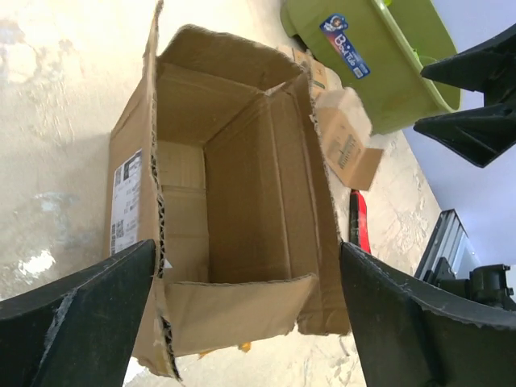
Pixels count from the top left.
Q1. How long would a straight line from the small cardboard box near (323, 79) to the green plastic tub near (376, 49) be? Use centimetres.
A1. 10.1

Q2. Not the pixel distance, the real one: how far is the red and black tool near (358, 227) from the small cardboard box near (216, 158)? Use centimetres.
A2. 30.1

